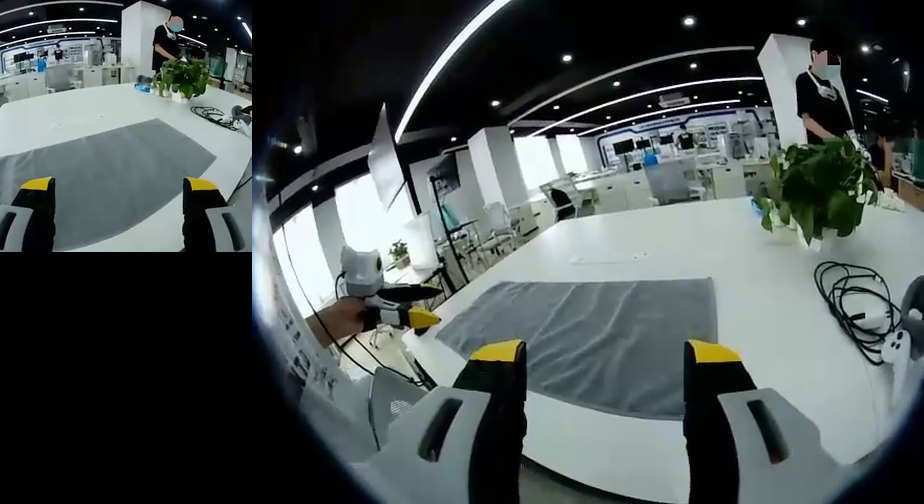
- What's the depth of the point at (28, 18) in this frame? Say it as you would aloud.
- two thousand six hundred ninety-five millimetres
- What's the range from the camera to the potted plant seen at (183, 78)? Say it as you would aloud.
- seven hundred nineteen millimetres
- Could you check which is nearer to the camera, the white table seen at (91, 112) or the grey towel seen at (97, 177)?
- the grey towel
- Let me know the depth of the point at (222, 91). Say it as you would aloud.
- one thousand three hundred ninety-eight millimetres
